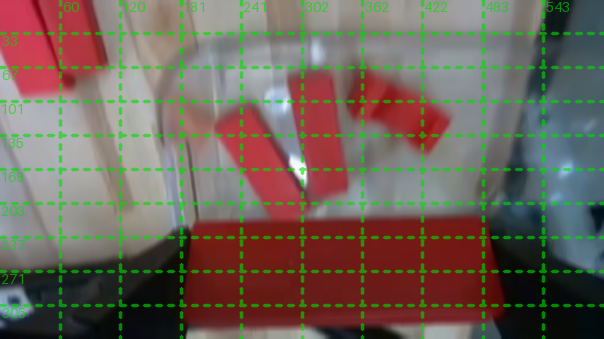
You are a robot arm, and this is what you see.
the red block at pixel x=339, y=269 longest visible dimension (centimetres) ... 7
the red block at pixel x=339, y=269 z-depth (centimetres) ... 9
